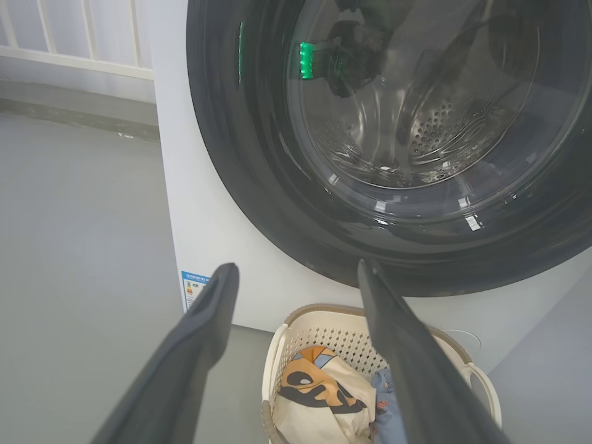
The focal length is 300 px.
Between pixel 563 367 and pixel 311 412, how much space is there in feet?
1.999

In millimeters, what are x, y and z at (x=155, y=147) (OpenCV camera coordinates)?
(-568, -300, 1256)

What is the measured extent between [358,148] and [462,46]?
15.2 cm

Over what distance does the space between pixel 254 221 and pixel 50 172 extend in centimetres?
96.4

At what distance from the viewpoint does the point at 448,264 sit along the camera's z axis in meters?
0.368

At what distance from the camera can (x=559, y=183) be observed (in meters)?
0.303

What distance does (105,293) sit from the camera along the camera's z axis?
619 mm

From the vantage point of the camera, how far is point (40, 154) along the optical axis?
107.7cm

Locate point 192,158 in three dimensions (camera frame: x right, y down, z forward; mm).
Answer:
(-131, -80, 392)

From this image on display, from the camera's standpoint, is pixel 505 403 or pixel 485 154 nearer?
pixel 485 154

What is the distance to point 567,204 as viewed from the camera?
303mm

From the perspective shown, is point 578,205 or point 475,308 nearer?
point 578,205

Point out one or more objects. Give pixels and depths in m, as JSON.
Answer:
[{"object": "washing machine door", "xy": [258, 155], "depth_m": 0.355}, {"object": "white railing", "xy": [47, 37], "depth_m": 1.238}, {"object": "basket", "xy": [313, 333], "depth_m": 0.500}]

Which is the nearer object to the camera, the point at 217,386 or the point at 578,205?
the point at 578,205

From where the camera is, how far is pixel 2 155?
1.046 metres

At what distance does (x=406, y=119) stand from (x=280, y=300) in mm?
335

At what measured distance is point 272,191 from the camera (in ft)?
1.222

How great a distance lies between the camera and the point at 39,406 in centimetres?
42.6
